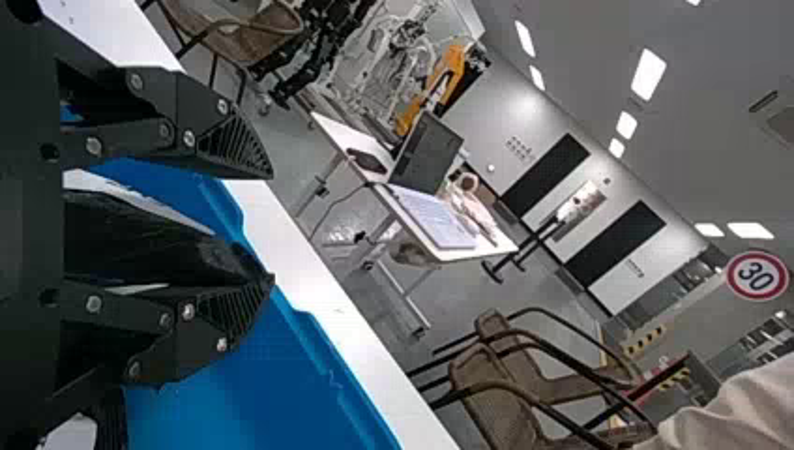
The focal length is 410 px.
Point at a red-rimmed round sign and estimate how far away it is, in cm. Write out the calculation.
Position in the image: (759, 276)
Endpoints: (758, 252), (758, 300)
Size in the image = 300 - 252 = 48 px
True size ≈ 44.9 cm
Distance from the camera = focal length · true size / size in the image = 410 · 44.9 / 48 = 383.5 cm
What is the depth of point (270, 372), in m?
0.26
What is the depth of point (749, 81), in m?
3.26
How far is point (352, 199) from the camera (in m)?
3.11
